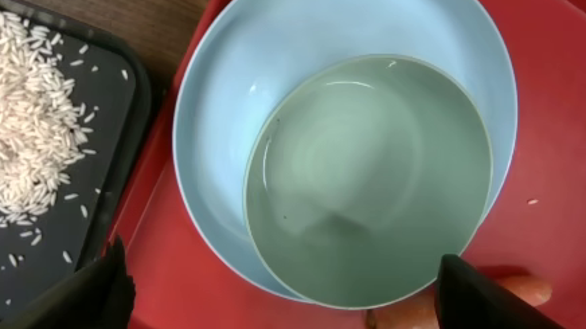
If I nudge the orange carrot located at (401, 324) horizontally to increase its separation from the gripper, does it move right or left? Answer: right
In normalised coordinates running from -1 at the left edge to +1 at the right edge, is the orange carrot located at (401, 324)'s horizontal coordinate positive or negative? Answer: positive
